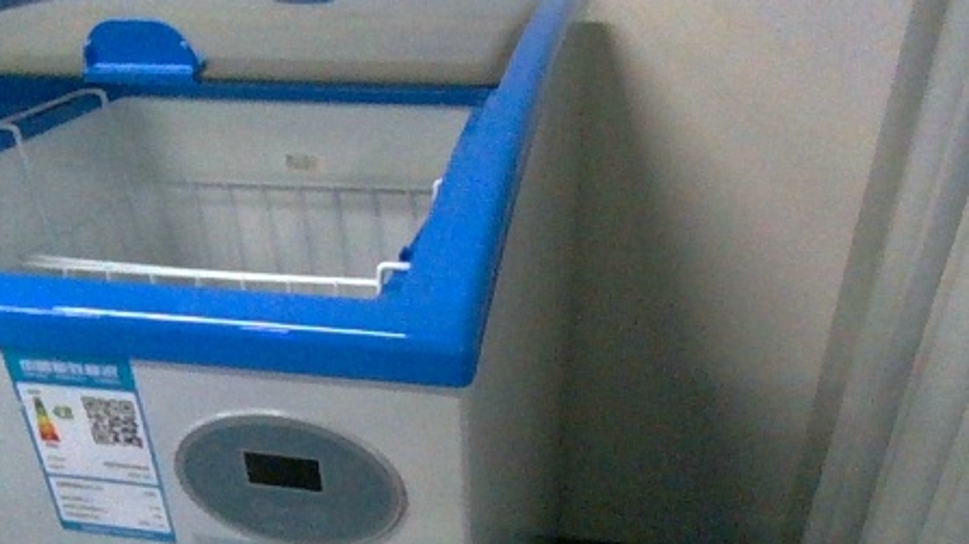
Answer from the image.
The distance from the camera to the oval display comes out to 0.41 m.
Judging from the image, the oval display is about 0.11 m long.
